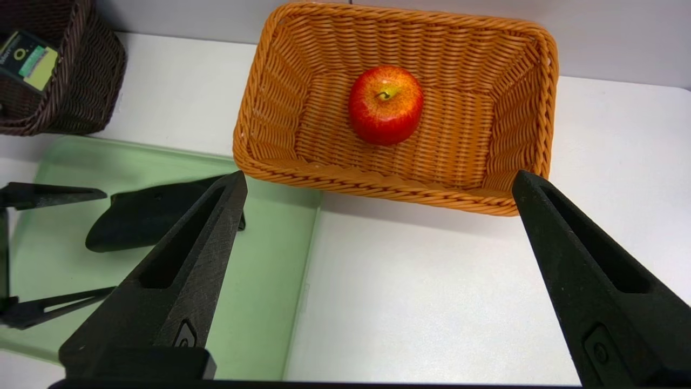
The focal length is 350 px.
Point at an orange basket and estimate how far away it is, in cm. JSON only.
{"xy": [478, 58], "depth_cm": 37.1}
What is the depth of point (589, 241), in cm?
8.8
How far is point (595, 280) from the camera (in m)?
0.075
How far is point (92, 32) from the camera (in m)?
0.412
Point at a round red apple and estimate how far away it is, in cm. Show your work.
Pixel: (385, 101)
Endpoints: (376, 144), (393, 66)
Span in pixels = √((393 - 376)² + (144 - 66)²) = 80 px
Physical span ≈ 8.0 cm
Depth = focal length × physical span / span in pixels = 350 × 8.0 / 80 = 35.0 cm
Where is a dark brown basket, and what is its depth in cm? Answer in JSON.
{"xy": [73, 109], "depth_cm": 40.5}
